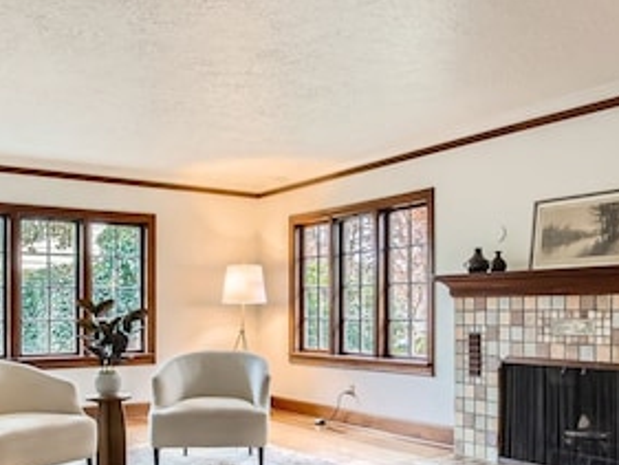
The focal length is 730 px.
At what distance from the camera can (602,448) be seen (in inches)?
172

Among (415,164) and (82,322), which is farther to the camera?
(415,164)

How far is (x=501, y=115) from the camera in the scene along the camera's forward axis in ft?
16.9

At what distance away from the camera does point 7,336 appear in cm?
645

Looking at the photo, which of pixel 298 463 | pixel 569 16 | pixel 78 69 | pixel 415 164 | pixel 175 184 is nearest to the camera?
pixel 569 16

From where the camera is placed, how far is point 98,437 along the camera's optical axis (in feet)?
14.9

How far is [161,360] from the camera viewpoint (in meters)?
7.17

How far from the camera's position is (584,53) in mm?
3973

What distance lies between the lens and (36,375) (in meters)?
4.58

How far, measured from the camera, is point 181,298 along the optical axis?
7.41 metres

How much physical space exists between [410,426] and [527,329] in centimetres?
157

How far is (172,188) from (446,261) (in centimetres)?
306

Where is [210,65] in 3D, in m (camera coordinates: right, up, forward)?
(-0.54, 0.89, 4.11)

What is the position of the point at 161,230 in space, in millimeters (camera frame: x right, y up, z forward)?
(-1471, 2, 7365)

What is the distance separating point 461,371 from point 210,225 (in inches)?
135

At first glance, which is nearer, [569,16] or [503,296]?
[569,16]

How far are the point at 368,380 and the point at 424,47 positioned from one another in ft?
11.1

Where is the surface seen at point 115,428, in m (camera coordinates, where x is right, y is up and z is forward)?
(-1.25, -1.27, 4.63)

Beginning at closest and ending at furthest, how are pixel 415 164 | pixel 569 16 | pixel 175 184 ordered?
pixel 569 16, pixel 415 164, pixel 175 184

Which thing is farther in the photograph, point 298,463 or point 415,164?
point 415,164

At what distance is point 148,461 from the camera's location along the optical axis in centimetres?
501

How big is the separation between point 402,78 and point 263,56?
0.86m

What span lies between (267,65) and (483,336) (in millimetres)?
2391
